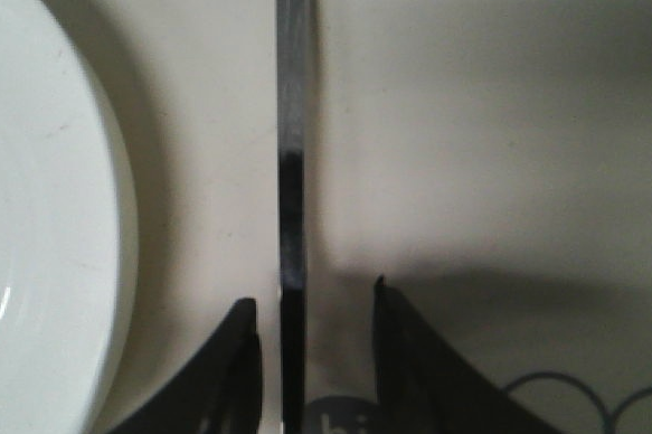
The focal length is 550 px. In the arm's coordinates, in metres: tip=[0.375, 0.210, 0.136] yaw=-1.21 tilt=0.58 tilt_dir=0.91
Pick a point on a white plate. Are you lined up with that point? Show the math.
White plate: at (46, 227)
Spot straight below the gripper: (343, 325)
Gap right in the image: about -0.086 m
Gap up in the image: about 0.027 m
Image right, in the arm's axes = (cos(yaw), sin(yaw)) = (cos(-1.21), sin(-1.21)) = (0.353, -0.936)
Image up, in the arm's axes = (-sin(yaw), cos(yaw)) = (0.936, 0.353)
Move = gap right * image right + gap up * image up = -0.086 * (0.353, -0.936) + 0.027 * (0.936, 0.353) = (-0.005, 0.090) m
New position = tip + move = (0.375, 0.210) + (-0.005, 0.090) = (0.370, 0.300) m
Distance to move = sqrt((-0.005)^2 + 0.090^2) = 0.090 m
Lined up (within 0.02 m)? 0.090 >= 0.02, so no
